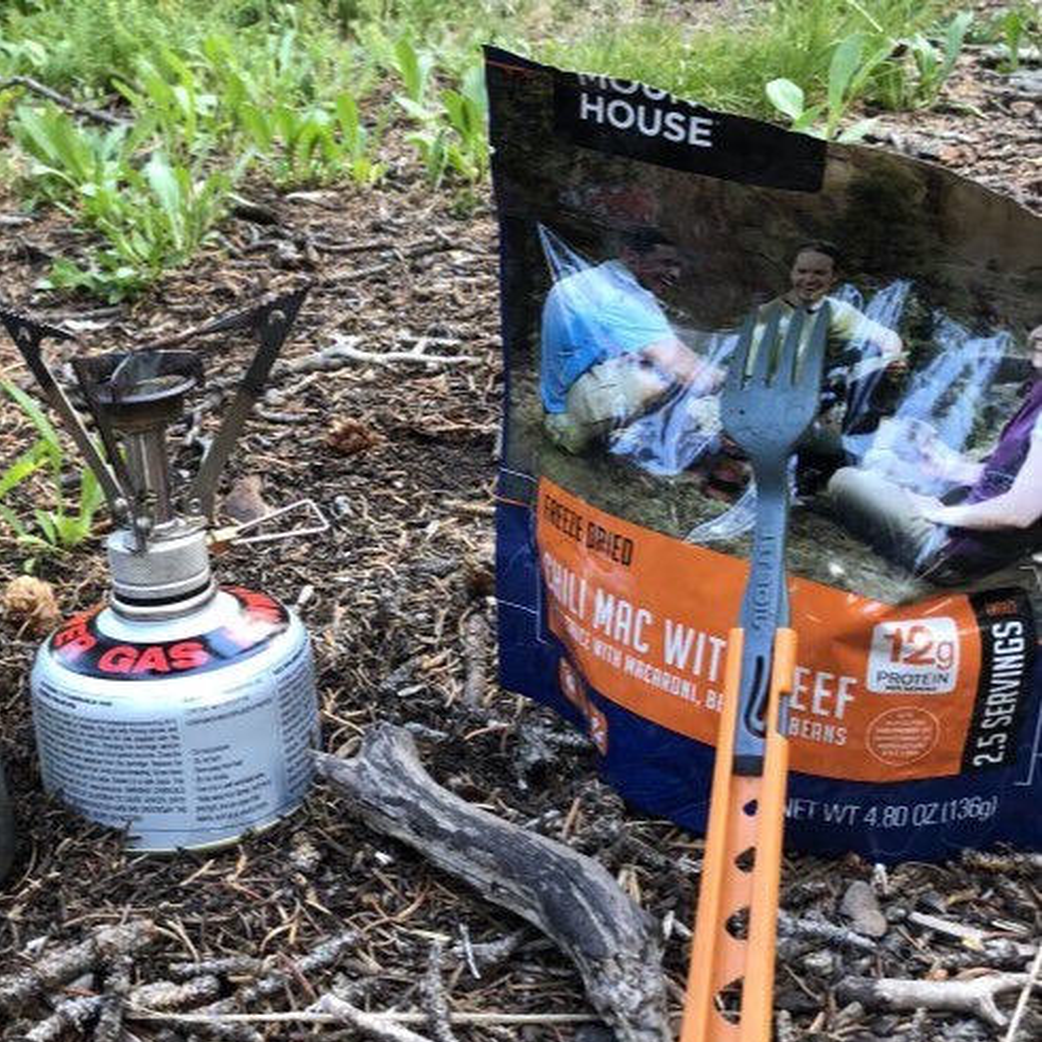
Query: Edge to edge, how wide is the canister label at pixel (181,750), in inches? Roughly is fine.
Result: Something like 4 inches.
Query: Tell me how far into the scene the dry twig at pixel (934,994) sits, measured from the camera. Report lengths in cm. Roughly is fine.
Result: Roughly 70 centimeters from the viewpoint.
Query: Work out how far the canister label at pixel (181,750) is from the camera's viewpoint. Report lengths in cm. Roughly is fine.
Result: Looks like 76 centimeters.
